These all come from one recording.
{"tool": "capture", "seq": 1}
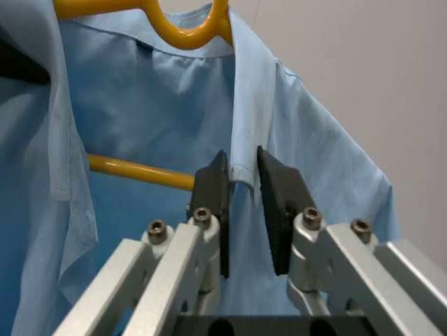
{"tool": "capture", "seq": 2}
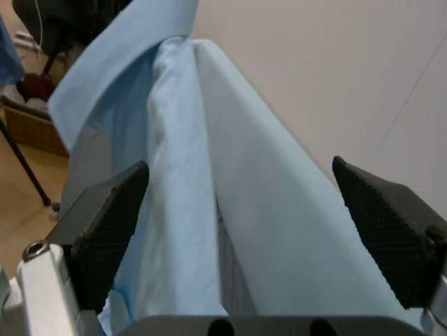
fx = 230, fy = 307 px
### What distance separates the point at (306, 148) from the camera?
approximately 72 centimeters

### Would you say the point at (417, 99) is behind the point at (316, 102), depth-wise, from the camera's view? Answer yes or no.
no

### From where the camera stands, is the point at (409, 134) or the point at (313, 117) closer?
the point at (409, 134)

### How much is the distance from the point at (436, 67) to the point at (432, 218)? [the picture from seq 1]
approximately 24 centimeters

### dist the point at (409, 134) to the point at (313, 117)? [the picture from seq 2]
approximately 26 centimeters

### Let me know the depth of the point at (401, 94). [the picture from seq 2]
approximately 51 centimeters

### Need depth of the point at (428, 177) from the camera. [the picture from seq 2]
approximately 46 centimeters

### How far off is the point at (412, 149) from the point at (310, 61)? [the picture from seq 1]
approximately 27 centimeters

